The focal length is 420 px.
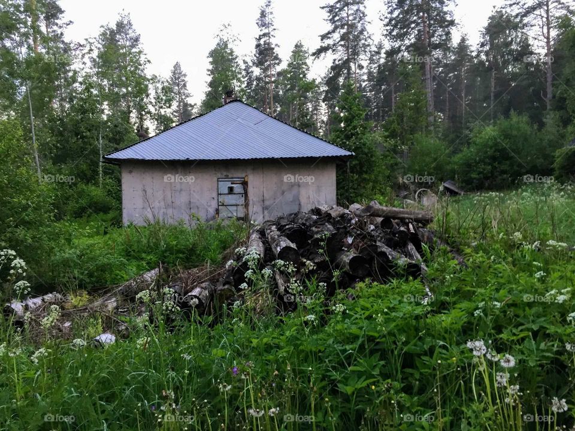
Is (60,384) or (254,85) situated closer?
(60,384)

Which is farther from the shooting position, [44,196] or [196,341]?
[44,196]

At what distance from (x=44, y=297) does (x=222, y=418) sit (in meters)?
5.16

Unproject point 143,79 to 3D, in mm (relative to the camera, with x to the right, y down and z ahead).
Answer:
(-12031, -11380, 35156)

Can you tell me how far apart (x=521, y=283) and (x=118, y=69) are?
38.5 m

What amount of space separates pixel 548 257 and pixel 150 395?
14.6 feet

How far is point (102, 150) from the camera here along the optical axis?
2619cm

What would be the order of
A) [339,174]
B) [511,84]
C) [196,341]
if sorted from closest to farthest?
[196,341] → [339,174] → [511,84]

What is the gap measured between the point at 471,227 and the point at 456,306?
4.14 meters

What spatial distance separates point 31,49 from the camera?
23219 millimetres

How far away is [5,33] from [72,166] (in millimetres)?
7681

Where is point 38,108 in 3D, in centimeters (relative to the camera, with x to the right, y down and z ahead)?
(-1438, -620, 2427)

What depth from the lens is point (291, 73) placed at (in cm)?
3997

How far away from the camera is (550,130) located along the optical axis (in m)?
30.2

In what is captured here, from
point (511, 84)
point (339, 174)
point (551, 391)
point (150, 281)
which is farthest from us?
point (511, 84)

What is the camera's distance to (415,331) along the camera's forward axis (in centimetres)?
291

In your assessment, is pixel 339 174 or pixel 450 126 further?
pixel 450 126

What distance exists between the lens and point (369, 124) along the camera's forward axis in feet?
69.6

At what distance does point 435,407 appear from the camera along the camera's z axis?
2549 millimetres

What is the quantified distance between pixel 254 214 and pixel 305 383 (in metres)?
12.7

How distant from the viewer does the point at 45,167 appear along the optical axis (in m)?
24.5

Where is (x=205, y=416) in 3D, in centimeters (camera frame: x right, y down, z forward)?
(-50, 124, 258)

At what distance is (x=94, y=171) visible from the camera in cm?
2594
